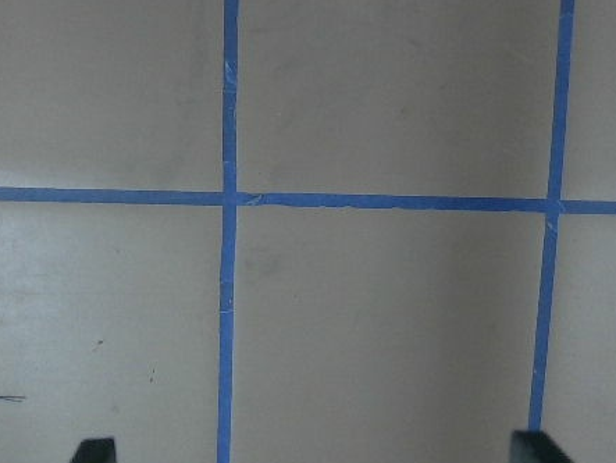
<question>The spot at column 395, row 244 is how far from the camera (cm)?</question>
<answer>48.6 centimeters.</answer>
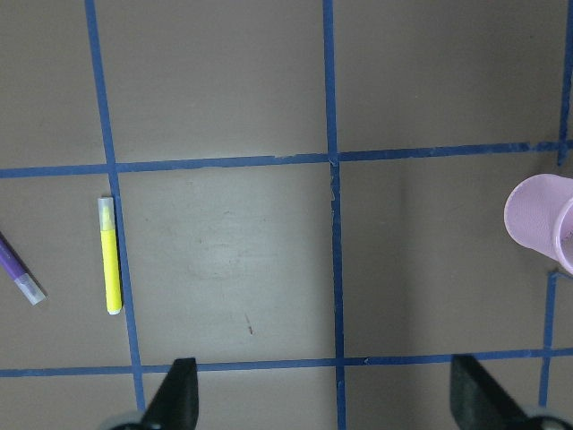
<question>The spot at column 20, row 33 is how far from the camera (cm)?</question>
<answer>42.8 centimeters.</answer>
